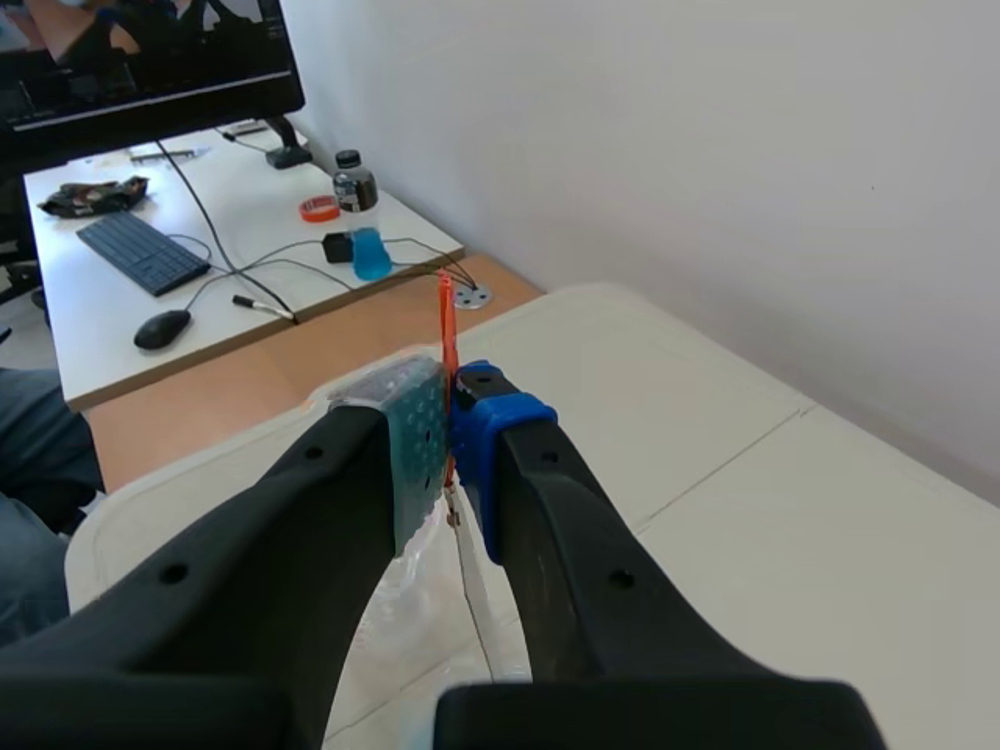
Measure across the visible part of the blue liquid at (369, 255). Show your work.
Real size ≈ 8.9 cm
Edges: (363, 230), (375, 279)
Size in pixels = √((375 - 363)² + (279 - 230)²) = 50 px
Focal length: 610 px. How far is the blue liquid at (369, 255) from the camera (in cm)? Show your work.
Depth = focal length · real size / size in pixels = 610 · 8.9 / 50 = 108.6 cm
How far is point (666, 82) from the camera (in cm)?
68.1
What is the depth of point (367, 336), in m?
1.001
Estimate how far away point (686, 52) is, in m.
0.644
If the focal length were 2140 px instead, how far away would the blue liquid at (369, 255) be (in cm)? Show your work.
Depth = focal length · real size / size in pixels = 2140 · 8.9 / 50 = 380.9 cm
